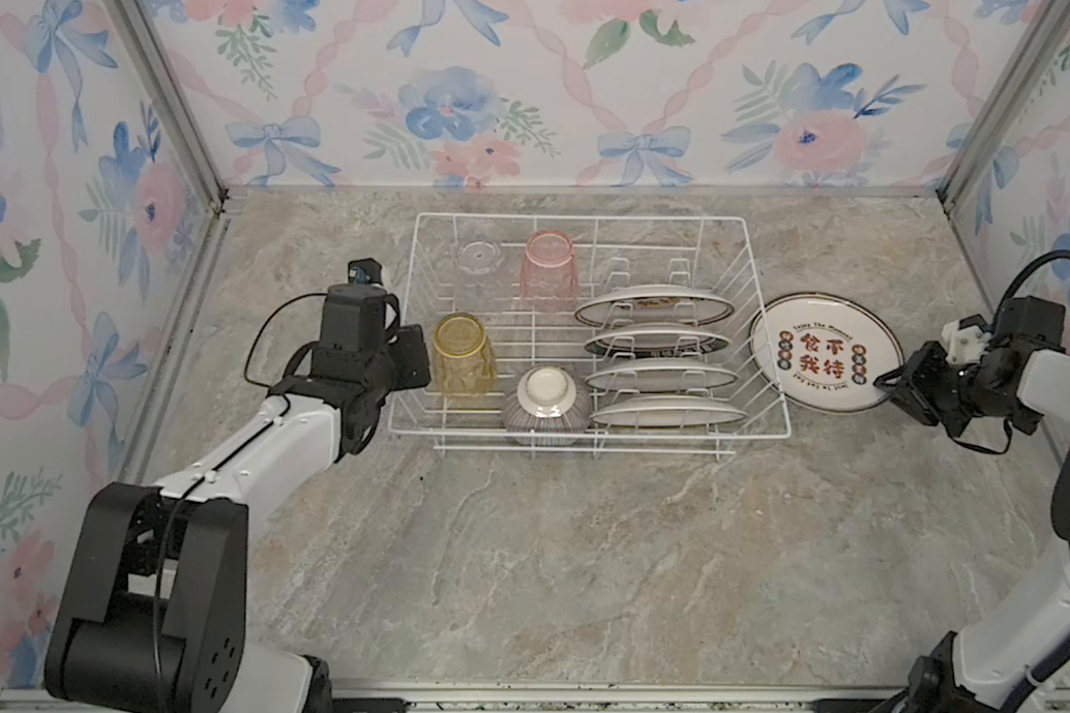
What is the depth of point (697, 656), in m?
0.81
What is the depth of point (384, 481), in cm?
92.8
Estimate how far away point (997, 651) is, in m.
0.61
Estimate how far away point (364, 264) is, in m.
0.84
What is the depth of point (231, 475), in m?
0.51
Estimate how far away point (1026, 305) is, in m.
0.81
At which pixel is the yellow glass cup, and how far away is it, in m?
(465, 365), 0.925 m
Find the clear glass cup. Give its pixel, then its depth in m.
(485, 250), 1.018 m
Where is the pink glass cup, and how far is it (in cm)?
(557, 278), 101.8 cm
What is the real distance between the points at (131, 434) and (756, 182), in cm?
99.5
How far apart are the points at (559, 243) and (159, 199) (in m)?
0.59
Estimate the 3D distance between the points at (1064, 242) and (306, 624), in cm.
104.0
